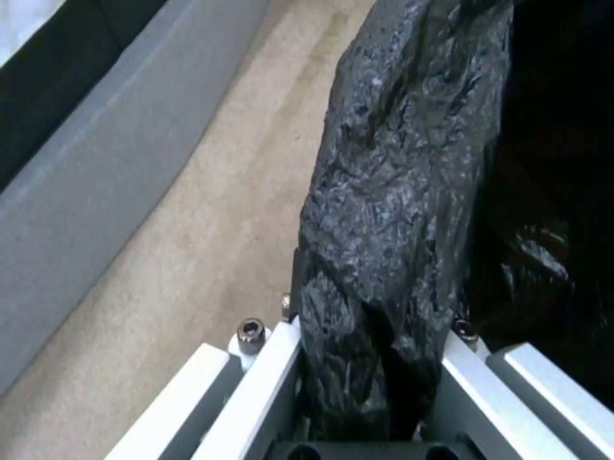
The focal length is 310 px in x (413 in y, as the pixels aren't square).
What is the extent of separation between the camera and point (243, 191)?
1.933 feet

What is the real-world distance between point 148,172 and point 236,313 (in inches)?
9.85

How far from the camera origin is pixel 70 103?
42.0 centimetres

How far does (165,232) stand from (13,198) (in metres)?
0.21

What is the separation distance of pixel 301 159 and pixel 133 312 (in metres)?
0.36

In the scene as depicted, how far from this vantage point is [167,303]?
0.51 m

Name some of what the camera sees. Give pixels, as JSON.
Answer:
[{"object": "black bag", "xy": [390, 216]}]

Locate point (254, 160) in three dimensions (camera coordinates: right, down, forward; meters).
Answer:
(-0.108, -0.109, 0.618)

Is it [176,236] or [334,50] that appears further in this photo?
[334,50]

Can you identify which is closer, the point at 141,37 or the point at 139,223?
the point at 141,37

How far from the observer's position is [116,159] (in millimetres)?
487

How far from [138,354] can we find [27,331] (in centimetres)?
15.6

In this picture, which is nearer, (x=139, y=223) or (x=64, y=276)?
(x=64, y=276)

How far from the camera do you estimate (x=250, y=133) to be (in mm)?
648

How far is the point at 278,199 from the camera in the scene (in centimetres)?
57.6

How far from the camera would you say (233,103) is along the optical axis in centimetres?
68.8

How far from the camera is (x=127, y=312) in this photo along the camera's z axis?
507mm

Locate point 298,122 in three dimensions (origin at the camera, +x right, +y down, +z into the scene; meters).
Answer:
(-0.023, -0.175, 0.653)
